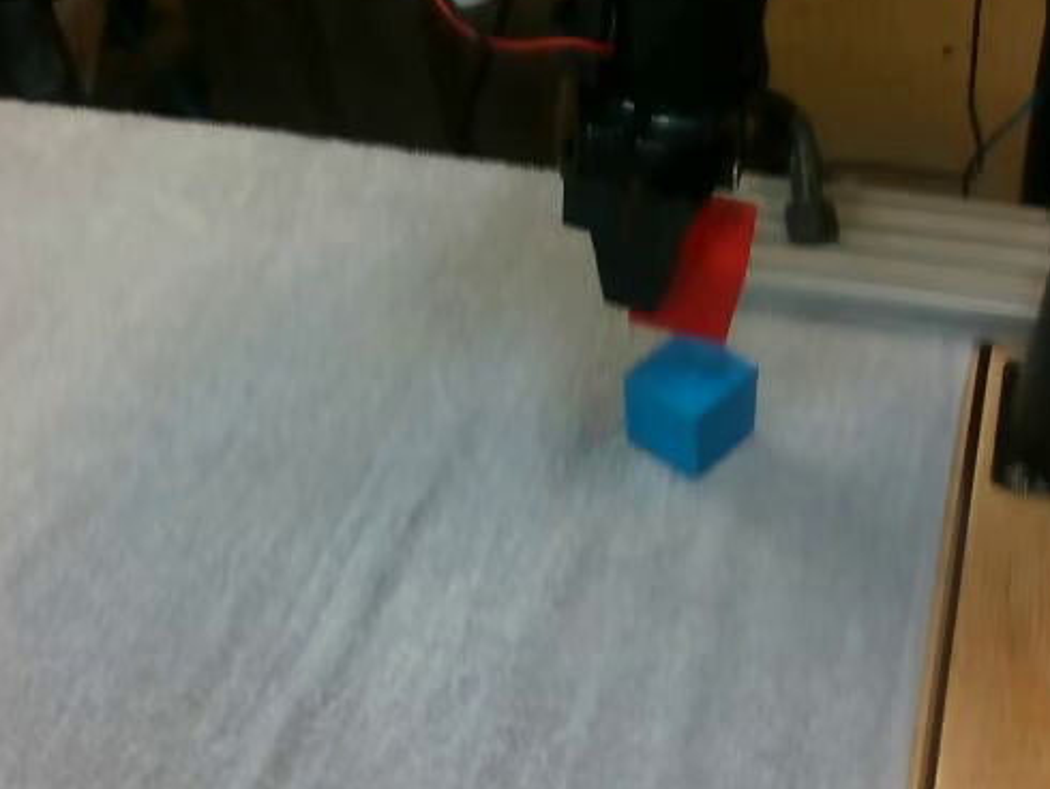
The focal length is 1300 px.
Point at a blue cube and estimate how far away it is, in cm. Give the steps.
Position in the image: (691, 395)
Opposite edges: (634, 368), (746, 436)
Span in pixels = sqrt((746 - 634)**2 + (436 - 368)**2) = 131 px
True span ~ 5.4 cm
Distance = focal length * true span / span in pixels = 1300 * 5.4 / 131 = 53.6 cm
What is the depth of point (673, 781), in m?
0.438
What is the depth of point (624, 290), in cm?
47.0
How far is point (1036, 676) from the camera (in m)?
0.461
